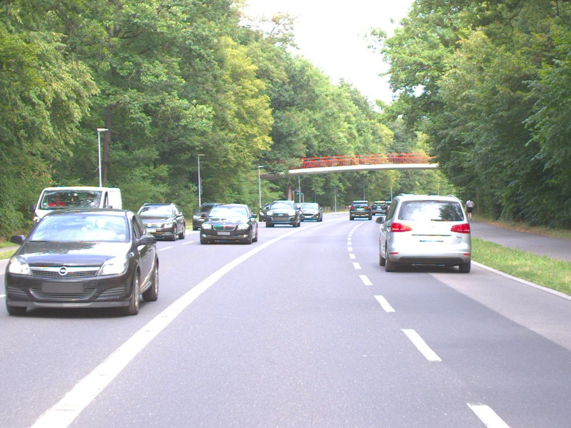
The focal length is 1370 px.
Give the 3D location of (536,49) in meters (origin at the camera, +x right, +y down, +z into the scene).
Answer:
(10.05, -6.54, 54.58)

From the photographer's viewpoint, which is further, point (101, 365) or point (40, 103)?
point (40, 103)

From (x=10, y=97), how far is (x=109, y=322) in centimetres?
4006

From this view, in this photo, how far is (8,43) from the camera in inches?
2004

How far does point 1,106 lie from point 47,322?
1316 inches

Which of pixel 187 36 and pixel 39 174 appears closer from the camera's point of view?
pixel 39 174

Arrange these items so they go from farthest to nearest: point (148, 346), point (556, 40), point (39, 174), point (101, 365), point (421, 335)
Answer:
point (39, 174)
point (556, 40)
point (421, 335)
point (148, 346)
point (101, 365)

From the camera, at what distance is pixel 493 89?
186 ft

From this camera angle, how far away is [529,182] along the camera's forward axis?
63.5 meters

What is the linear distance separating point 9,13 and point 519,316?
36323mm

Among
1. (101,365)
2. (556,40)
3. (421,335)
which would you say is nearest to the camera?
(101,365)

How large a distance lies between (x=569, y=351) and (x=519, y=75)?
4112cm

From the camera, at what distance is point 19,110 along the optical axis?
49709mm

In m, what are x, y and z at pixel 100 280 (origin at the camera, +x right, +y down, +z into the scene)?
(-2.45, 0.87, 18.07)

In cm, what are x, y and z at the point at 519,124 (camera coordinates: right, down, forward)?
(964, -368, 5626)

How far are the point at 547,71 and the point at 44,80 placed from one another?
19667mm

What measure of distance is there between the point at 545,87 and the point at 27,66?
18850 mm

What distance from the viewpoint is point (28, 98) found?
184ft

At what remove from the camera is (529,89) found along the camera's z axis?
56.6 m

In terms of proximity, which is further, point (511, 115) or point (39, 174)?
point (39, 174)

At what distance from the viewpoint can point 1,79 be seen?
56262mm

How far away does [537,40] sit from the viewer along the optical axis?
55.5 metres

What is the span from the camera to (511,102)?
56155 millimetres
